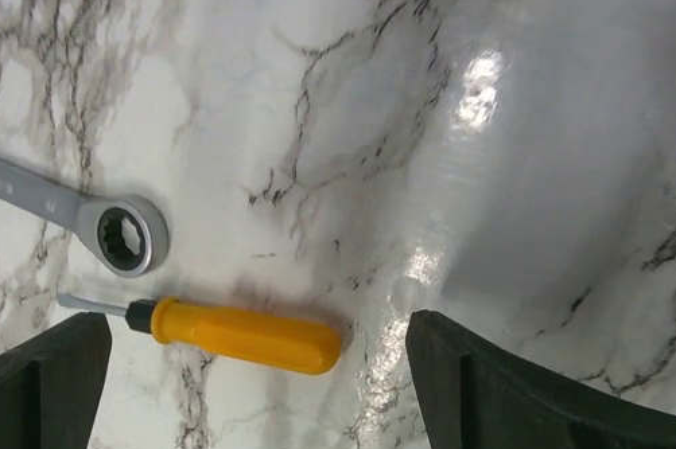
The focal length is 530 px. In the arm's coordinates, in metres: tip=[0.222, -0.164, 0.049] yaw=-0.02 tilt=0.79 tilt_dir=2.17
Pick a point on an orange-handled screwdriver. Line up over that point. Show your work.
Orange-handled screwdriver: pixel (236, 335)
Spot straight below the gripper: (321, 286)
Offset right in the picture ≈ -0.026 m
Offset up in the picture ≈ -0.018 m
Picture right, in the arm's axes = (cos(yaw), sin(yaw)) = (cos(-0.02), sin(-0.02)) = (1.000, -0.020)
Picture up, in the arm's axes = (-sin(yaw), cos(yaw)) = (0.020, 1.000)
Move = offset right × picture right + offset up × picture up = -0.026 × (1.000, -0.020) + (-0.018) × (0.020, 1.000) = (-0.026, -0.017) m
New position = tip + move = (0.222, -0.164) + (-0.026, -0.017) = (0.196, -0.181) m
Length of the move = √((-0.026)² + (-0.017)²) = 0.031 m
Already lined up (within 0.02 m)? 0.031 ≥ 0.02, so no
